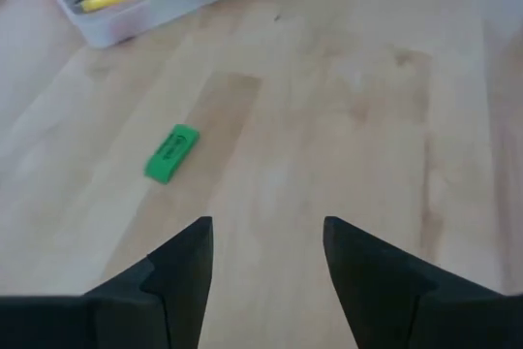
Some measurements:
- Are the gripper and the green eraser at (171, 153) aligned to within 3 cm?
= no
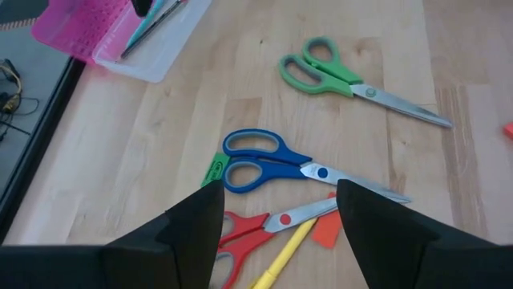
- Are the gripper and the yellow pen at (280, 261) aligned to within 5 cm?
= no
